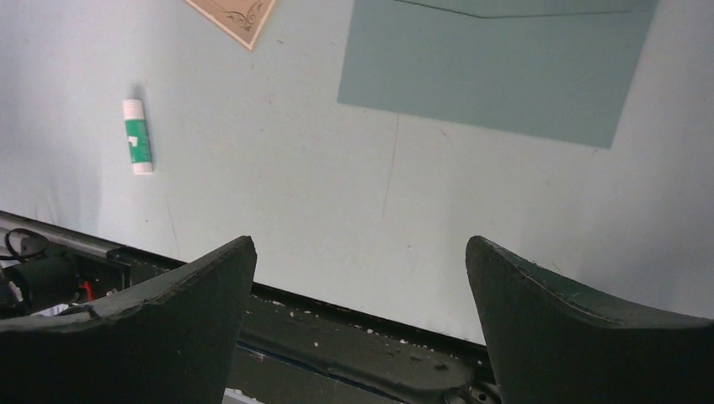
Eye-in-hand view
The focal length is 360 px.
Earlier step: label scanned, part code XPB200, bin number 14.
What's the depth to the envelope at (x=498, y=59)? Use centimetres.
Answer:
approximately 27.5 centimeters
Is the surface at (x=104, y=29) at less than 20 centimeters from the camera?
Answer:
no
the surface at (x=279, y=143) further than 50 centimeters from cam
Answer:
no
Find the distance between the surface at (x=417, y=79) and the camera. Use centimetres.
Answer:
approximately 29.8 centimeters
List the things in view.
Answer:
Green and white tube, teal-grey envelope, brown patterned card, pale tabletop, black rail, gripper fingers
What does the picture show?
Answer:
Two dark gripper fingers are over a pale, scratched tabletop holding a small green and white tube, a flat teal-grey envelope and a brown patterned card.
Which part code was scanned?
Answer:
XPB200
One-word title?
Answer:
Tabletop
